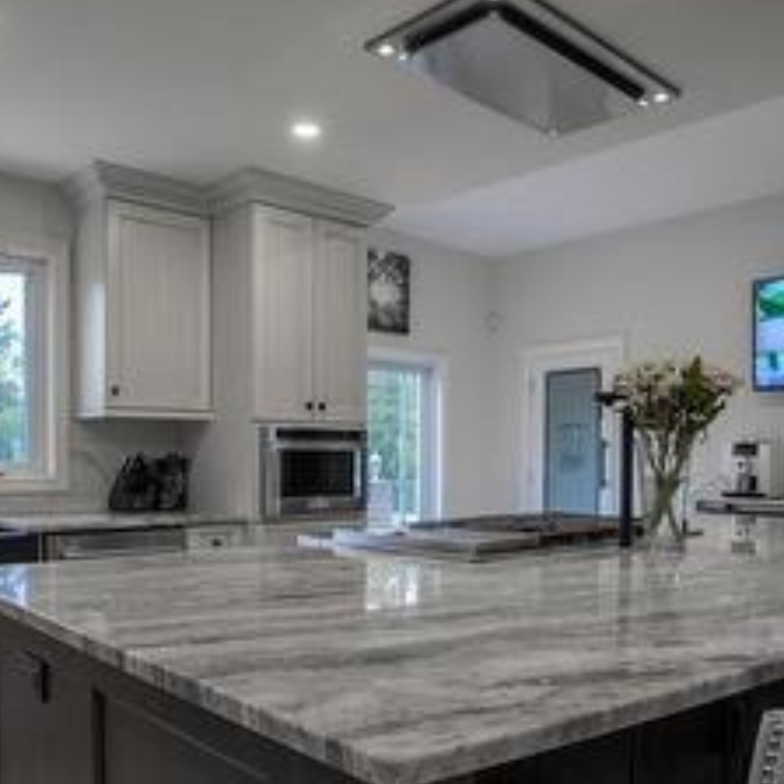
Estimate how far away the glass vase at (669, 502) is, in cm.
233.5
